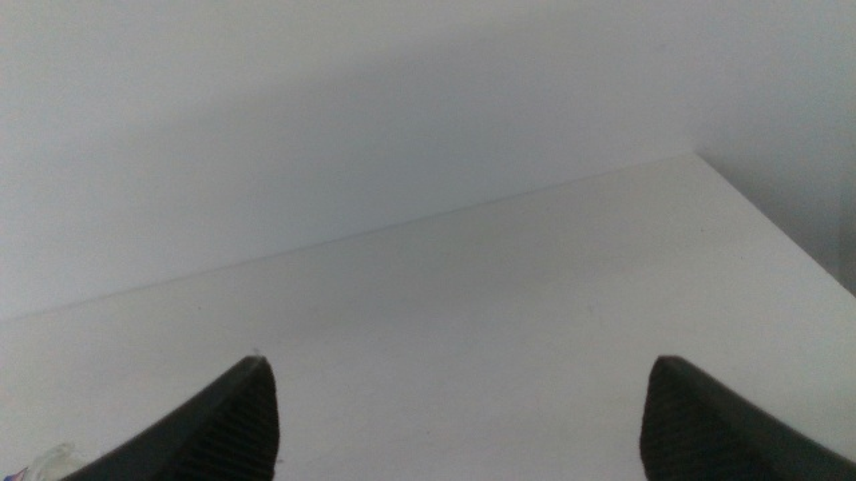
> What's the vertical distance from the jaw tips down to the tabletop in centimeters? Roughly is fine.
19
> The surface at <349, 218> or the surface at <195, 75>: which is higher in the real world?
surface at <195, 75>
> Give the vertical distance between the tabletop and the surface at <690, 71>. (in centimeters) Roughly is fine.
9
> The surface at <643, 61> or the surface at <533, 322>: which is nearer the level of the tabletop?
surface at <533, 322>
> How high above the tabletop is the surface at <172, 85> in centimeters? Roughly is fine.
21
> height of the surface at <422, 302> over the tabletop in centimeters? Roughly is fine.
0
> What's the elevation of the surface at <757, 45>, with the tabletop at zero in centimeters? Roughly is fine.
10
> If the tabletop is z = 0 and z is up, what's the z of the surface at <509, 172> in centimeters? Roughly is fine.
3
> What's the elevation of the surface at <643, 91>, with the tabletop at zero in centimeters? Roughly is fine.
8
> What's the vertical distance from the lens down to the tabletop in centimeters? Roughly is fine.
27
